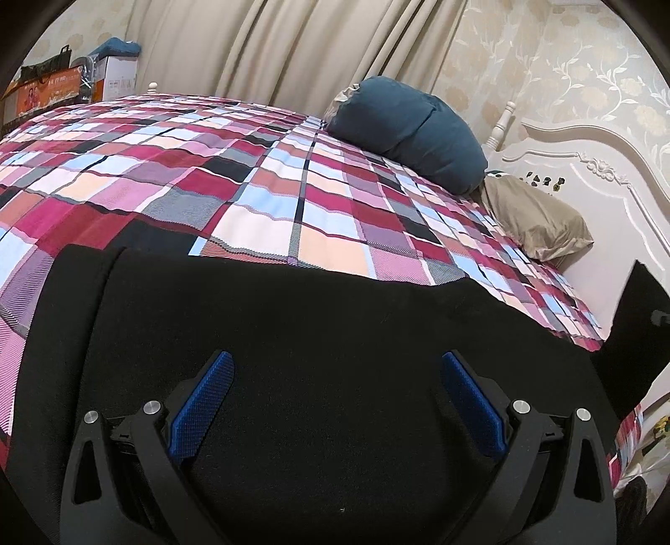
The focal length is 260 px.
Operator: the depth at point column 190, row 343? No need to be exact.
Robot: 102 millimetres
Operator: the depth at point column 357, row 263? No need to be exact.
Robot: 221 millimetres
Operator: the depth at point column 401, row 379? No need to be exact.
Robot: 129 millimetres
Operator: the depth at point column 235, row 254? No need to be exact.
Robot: 168 millimetres
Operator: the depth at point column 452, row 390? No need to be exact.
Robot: 95 millimetres
